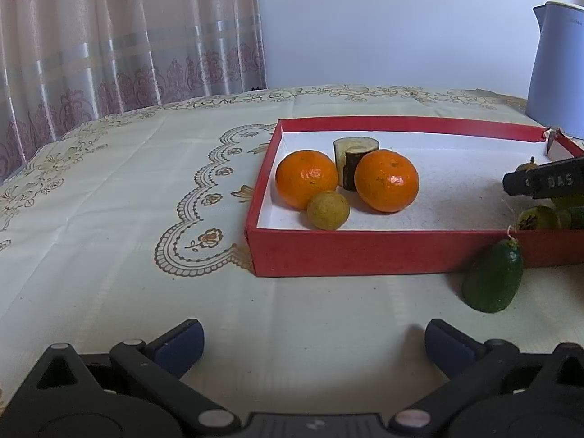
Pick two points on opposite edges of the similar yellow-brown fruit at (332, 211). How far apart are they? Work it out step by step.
Physical span ≈ 2.8 cm
Opposite edges: (306, 211), (349, 211)
Apparent span = 349 - 306 = 43 px
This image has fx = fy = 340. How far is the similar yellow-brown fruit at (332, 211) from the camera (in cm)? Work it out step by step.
Depth = focal length · physical span / apparent span = 340 · 2.8 / 43 = 22.1 cm
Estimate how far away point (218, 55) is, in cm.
105.0
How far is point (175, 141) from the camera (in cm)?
39.2
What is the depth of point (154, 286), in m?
0.188
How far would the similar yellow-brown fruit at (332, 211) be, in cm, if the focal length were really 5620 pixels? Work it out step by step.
Depth = focal length · physical span / apparent span = 5620 · 2.8 / 43 = 366.0 cm
